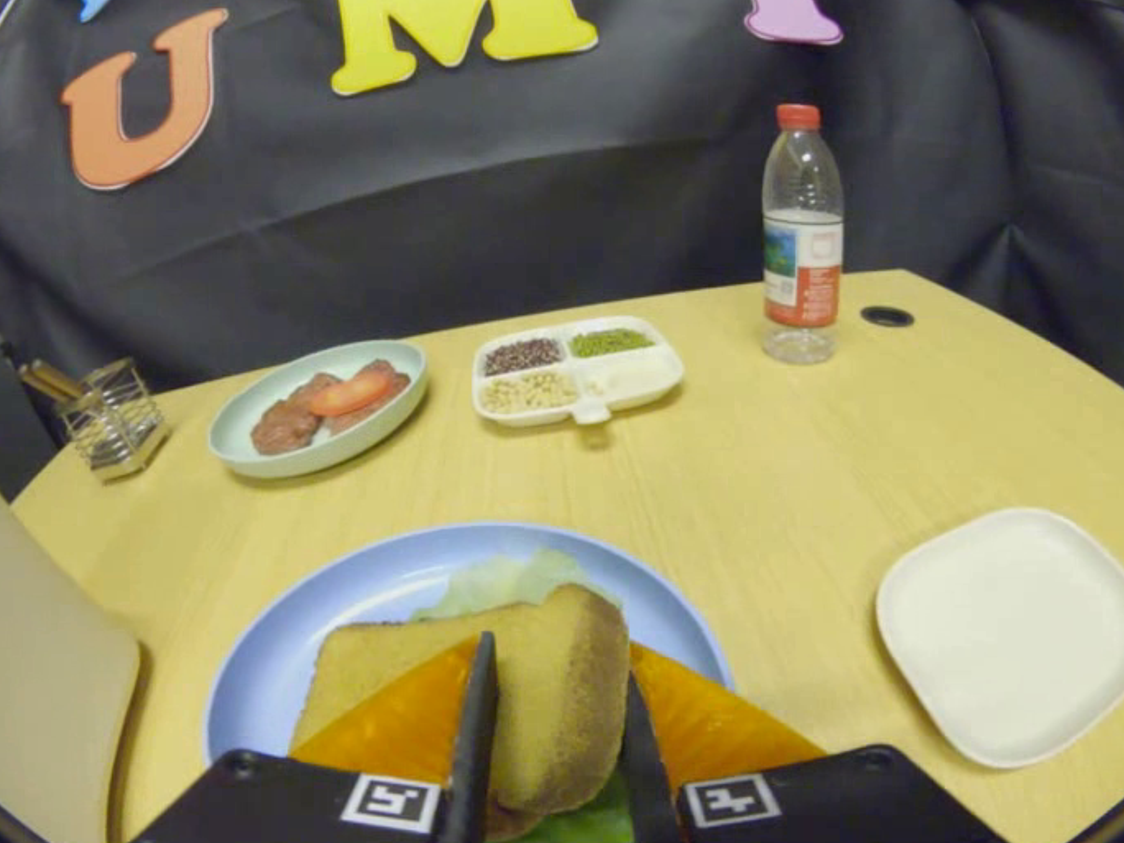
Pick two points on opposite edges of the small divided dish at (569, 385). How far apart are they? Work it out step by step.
Physical size ≈ 16.5 cm
Opposite edges: (471, 392), (677, 356)
Size in the image = sqrt((677 - 471)^2 + (392 - 356)^2) = 209 px
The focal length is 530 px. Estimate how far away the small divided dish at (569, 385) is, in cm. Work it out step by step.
Distance = focal length * physical size / size in the image = 530 * 16.5 / 209 = 41.8 cm
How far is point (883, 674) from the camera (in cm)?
15.7
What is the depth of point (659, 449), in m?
0.331
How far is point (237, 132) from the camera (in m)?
0.506
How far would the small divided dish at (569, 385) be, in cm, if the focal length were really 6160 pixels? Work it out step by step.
Distance = focal length * physical size / size in the image = 6160 * 16.5 / 209 = 486.3 cm
